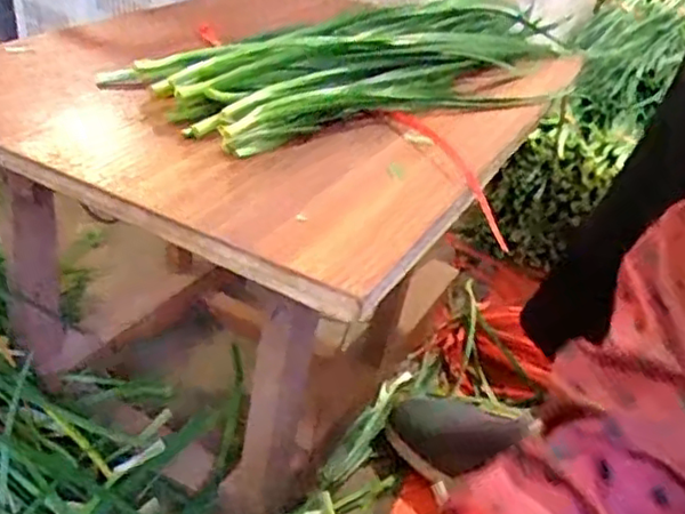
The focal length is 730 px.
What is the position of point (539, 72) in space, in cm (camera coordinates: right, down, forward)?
(18.4, -17.3, 69.9)

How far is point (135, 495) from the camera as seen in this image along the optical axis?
56.3 cm

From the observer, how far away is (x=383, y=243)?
0.38m

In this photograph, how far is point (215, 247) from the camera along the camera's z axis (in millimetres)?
367

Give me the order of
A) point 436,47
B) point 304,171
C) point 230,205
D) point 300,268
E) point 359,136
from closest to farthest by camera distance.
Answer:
1. point 300,268
2. point 230,205
3. point 304,171
4. point 359,136
5. point 436,47

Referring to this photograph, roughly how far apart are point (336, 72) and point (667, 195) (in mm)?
240

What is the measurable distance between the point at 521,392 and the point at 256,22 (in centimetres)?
47.2

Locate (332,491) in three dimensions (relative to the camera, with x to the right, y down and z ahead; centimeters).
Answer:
(-0.9, 19.6, 61.1)

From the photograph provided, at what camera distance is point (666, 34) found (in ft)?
3.90

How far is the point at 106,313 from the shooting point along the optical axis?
2.372 ft

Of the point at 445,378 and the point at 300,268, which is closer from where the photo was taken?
the point at 300,268

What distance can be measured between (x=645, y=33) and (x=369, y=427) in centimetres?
84.9

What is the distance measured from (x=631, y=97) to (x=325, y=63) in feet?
2.32

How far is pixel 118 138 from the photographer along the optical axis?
447 mm

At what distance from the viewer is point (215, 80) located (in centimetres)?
47.7

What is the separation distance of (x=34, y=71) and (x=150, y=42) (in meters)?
0.13

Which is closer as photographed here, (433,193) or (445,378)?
(433,193)

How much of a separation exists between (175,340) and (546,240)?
1.579ft

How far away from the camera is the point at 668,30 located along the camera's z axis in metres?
1.20

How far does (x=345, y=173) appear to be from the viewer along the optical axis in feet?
1.45

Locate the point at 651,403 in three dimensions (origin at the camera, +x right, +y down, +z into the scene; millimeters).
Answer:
(132, 63, 325)

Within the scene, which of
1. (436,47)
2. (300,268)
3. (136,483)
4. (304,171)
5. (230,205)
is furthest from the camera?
(436,47)
